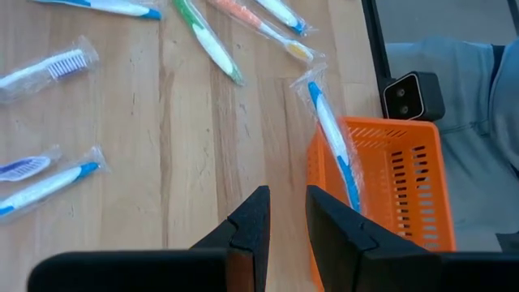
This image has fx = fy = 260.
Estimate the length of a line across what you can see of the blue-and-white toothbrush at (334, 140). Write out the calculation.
Physical size ~ 11.3 cm
Opposite edges: (313, 81), (360, 210)
Size in the image = sqrt((360 - 313)**2 + (210 - 81)**2) = 137 px
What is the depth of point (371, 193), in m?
0.263
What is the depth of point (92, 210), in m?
0.211
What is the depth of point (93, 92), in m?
0.230
